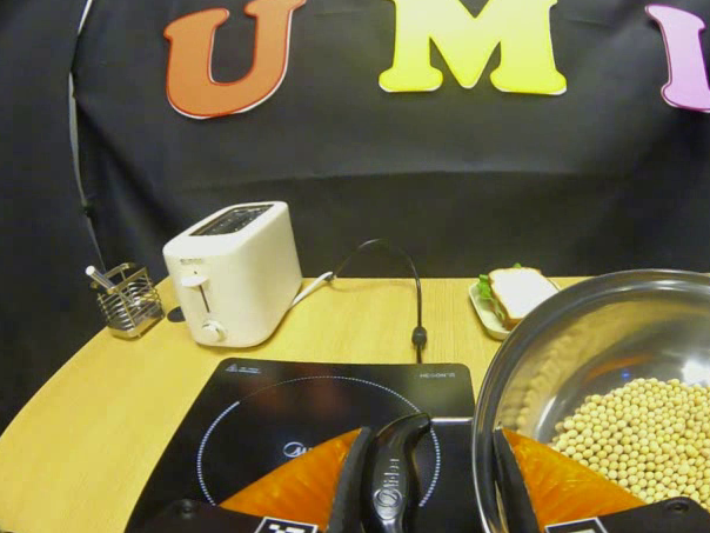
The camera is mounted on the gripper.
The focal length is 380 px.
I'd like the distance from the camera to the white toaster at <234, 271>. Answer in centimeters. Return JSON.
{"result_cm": 42.9}

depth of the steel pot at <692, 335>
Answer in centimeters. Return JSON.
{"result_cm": 16.7}

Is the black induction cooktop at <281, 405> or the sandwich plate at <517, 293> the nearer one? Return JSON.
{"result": "black induction cooktop"}

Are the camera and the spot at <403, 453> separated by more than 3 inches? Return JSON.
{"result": true}

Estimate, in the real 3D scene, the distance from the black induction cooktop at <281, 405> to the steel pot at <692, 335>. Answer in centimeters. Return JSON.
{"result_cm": 33.3}

